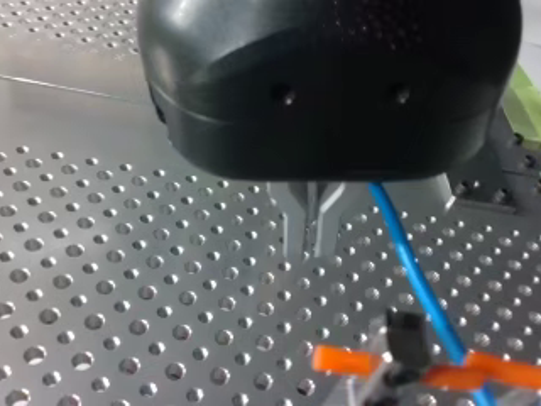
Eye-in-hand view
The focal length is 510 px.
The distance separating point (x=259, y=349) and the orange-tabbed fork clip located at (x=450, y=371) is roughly 18.7 cm.
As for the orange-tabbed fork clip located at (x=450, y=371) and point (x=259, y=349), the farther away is point (x=259, y=349).
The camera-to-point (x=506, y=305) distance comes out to 29.9 cm.
